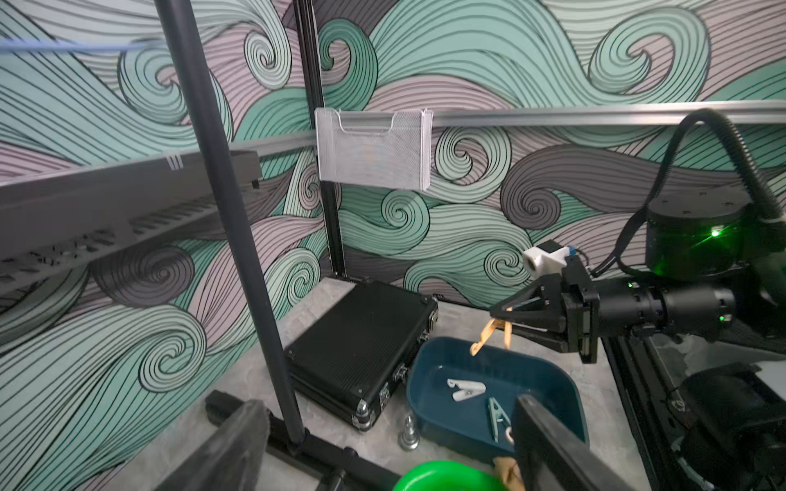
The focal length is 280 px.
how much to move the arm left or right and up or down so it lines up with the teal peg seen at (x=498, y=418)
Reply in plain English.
In the wrist camera view, aligning the jaws with the teal peg seen at (x=498, y=418) takes a move of 176 millimeters right and 333 millimeters down.

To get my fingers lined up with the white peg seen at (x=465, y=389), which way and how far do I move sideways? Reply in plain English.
The side-to-side move that centers the gripper on the white peg seen at (x=465, y=389) is 136 millimeters right.

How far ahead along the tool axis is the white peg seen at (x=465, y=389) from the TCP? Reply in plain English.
Projected onto the approach axis, the distance from the fingertips to the white peg seen at (x=465, y=389) comes to 265 millimeters.

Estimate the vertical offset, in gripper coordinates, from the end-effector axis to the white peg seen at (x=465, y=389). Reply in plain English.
In the tool frame, the vertical correction needed to align with the white peg seen at (x=465, y=389) is 333 millimeters down.

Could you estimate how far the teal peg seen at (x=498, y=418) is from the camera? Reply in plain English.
The picture puts the teal peg seen at (x=498, y=418) at a depth of 438 millimeters.

